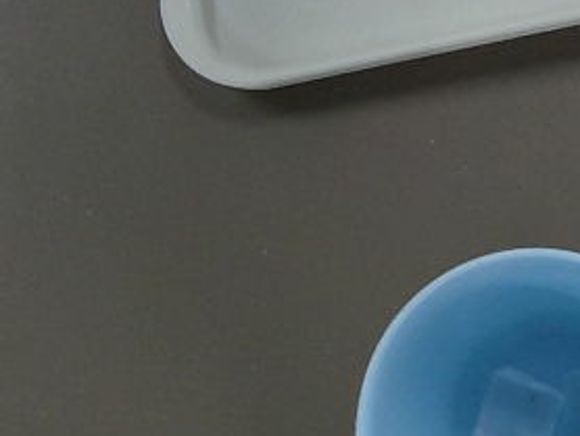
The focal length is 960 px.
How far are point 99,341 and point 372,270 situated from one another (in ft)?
0.310

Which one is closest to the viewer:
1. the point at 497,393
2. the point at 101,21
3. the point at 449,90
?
the point at 497,393

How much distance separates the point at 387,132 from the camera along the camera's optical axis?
0.307 m

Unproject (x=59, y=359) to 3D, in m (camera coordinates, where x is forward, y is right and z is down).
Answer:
(0.333, -0.075, 0.046)

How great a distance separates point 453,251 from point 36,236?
14.4cm

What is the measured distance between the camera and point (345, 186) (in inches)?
12.18

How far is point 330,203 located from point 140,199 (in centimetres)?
6.6

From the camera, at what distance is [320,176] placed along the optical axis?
31.3 centimetres

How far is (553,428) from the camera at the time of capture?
0.882 ft

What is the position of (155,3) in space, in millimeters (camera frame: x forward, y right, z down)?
(342, -47, -76)

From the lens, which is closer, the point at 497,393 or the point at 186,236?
the point at 497,393

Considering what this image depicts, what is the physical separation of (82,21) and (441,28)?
0.131m

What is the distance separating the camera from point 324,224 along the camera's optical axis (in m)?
0.310

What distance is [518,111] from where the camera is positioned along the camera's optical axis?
294mm

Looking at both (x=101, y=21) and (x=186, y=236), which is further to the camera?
(x=101, y=21)

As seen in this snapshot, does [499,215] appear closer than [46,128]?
Yes

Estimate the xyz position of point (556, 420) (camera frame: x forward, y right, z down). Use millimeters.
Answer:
(269, 74, 57)

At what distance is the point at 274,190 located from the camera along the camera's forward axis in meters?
0.317

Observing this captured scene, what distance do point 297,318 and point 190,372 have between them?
3.9 centimetres

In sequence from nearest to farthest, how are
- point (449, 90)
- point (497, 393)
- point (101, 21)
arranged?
1. point (497, 393)
2. point (449, 90)
3. point (101, 21)

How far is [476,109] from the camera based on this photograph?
299 millimetres

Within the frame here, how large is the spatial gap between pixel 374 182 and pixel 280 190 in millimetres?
32

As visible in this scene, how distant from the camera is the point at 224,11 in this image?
33.2 centimetres
